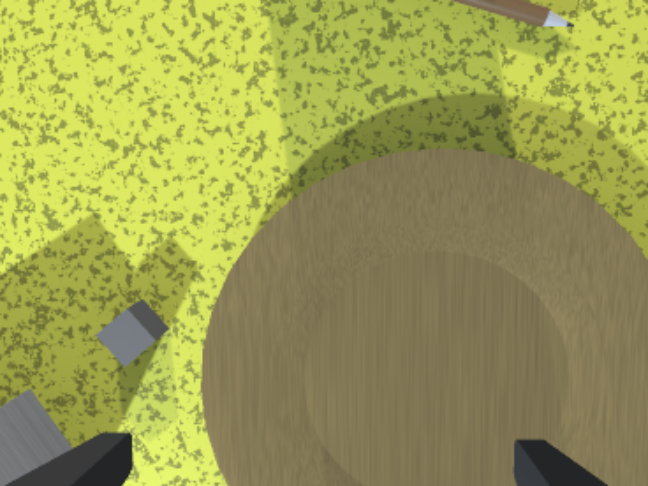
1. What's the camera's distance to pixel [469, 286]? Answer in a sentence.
As far as I can tell, pixel [469, 286] is 26.7 centimetres from the camera.
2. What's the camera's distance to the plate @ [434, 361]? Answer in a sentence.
As far as I can tell, the plate @ [434, 361] is 27.3 centimetres from the camera.
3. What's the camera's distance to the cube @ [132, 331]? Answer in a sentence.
As far as I can tell, the cube @ [132, 331] is 26.5 centimetres from the camera.
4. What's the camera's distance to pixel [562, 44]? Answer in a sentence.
As far as I can tell, pixel [562, 44] is 25.5 centimetres from the camera.
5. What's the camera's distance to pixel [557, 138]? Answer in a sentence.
As far as I can tell, pixel [557, 138] is 26.0 centimetres from the camera.
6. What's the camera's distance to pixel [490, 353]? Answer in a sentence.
As far as I can tell, pixel [490, 353] is 27.1 centimetres from the camera.
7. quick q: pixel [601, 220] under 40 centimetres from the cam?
yes
